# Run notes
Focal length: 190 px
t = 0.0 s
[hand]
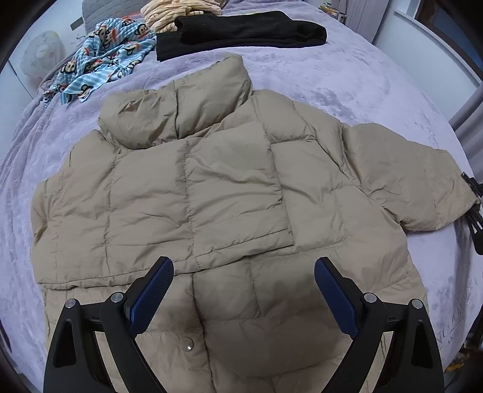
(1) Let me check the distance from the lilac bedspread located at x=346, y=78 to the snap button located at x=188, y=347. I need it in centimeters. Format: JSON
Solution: {"result_cm": 53.5}
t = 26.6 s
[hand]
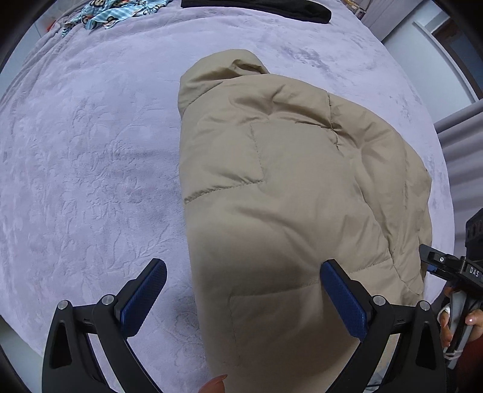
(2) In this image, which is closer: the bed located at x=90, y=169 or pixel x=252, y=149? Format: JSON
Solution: {"result": "pixel x=252, y=149"}
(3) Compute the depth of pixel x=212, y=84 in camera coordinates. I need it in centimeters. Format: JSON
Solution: {"result_cm": 15.2}
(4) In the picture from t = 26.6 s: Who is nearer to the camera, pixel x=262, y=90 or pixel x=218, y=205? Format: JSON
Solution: {"result": "pixel x=218, y=205"}
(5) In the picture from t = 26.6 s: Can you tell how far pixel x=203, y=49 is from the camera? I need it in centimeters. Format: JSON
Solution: {"result_cm": 25.7}
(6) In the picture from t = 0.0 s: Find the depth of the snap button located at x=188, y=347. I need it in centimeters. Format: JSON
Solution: {"result_cm": 13.6}
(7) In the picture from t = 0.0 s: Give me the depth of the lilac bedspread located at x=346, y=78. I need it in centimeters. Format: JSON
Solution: {"result_cm": 29.7}
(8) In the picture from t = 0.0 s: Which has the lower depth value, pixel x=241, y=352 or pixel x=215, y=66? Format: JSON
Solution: {"result": "pixel x=241, y=352"}
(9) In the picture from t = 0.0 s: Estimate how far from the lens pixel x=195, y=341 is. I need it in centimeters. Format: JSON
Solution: {"result_cm": 14.1}
